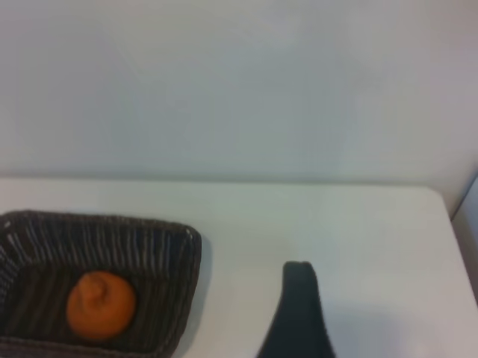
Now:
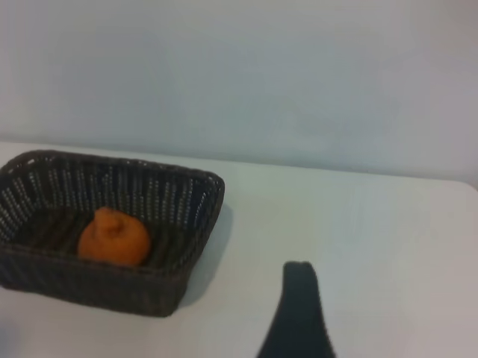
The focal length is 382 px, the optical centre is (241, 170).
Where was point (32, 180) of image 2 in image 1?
[11, 241]
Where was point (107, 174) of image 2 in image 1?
[85, 232]
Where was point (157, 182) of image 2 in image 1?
[135, 236]
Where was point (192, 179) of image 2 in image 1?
[170, 232]
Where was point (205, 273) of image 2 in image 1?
[191, 321]
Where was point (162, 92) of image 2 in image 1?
[130, 125]
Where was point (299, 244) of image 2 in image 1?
[279, 277]
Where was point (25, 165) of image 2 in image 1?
[3, 229]
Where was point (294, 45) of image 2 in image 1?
[262, 79]
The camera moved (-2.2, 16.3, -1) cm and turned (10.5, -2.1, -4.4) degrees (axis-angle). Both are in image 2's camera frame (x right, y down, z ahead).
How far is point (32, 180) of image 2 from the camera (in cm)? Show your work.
In image 1: (11, 241)
Lens distortion: small
Corrected for the turn = (11, 241) rotated by (-10.5, 2.1, 4.4) degrees = (12, 296)
Parallax in y = 296 - 180 = 116 px
Pixels from centre = 296 - 170 = 126 px
Depth = (focal length · move down - pixels from centre · move ahead) / parallax = (382 · 16.3 - 126 · (-1)) / 116 = (6226.6 - (-126)) / 116 = 6352.6 / 116 = 54.8 cm
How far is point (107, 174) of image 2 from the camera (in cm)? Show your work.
In image 1: (85, 232)
Lens distortion: small
Corrected for the turn = (85, 232) rotated by (-10.5, 2.1, 4.4) degrees = (87, 293)
Parallax in y = 293 - 174 = 119 px
Pixels from centre = 293 - 170 = 123 px
Depth = (focal length · move down - pixels from centre · move ahead) / parallax = (382 · 16.3 - 123 · (-1)) / 119 = (6226.6 - (-123)) / 119 = 6349.6 / 119 = 53.4 cm
